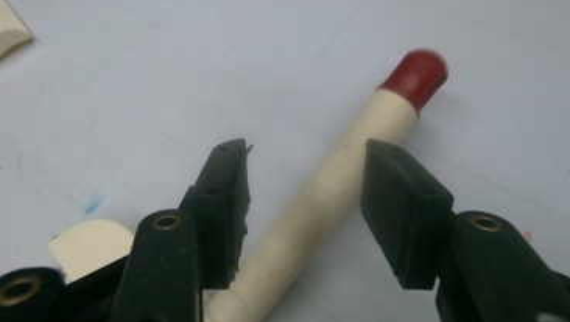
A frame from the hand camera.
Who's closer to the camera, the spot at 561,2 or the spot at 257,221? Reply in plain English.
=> The spot at 257,221, I think.
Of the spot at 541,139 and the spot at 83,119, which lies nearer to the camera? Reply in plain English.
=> The spot at 541,139, it seems.
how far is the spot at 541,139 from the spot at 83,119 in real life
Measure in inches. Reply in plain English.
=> It's about 10.1 inches.
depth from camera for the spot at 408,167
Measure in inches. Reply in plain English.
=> About 3.3 inches.
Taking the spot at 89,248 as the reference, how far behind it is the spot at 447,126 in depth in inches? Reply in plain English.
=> That's about 1.5 inches.
